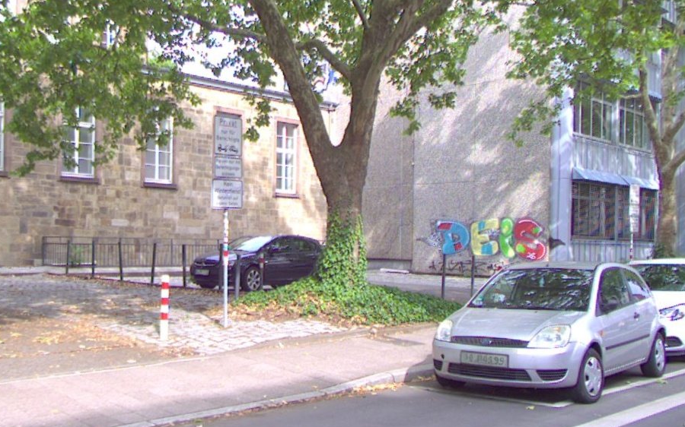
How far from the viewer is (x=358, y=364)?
9714 mm

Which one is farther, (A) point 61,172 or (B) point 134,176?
(B) point 134,176

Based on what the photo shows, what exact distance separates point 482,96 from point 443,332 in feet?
78.4

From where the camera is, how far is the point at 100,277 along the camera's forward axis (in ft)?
64.9

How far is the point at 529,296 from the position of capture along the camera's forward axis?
922 cm

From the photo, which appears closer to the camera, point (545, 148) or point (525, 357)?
point (525, 357)

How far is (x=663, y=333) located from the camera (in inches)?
408

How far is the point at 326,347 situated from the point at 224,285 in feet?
31.2

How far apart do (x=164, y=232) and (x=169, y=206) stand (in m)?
0.99

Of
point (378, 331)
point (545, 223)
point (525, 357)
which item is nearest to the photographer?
point (525, 357)

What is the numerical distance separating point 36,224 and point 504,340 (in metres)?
19.6

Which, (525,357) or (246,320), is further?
(246,320)

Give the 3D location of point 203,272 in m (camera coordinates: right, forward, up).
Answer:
(-3.39, 18.28, -1.39)

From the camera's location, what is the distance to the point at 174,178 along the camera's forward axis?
28753mm

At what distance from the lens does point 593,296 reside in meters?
9.00

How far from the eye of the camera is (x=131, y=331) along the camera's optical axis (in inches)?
430

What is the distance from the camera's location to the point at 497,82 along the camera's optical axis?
31.3m

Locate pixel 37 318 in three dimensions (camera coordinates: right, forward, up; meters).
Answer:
(-4.94, 11.64, -1.65)

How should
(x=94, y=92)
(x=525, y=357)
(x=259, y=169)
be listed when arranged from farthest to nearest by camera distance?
(x=259, y=169) > (x=94, y=92) > (x=525, y=357)

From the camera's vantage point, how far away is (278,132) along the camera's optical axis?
109 ft

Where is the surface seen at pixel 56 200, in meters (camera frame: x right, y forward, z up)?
(-9.70, 24.56, 0.45)

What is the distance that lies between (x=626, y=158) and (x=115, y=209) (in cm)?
2060

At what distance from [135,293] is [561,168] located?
18753 mm
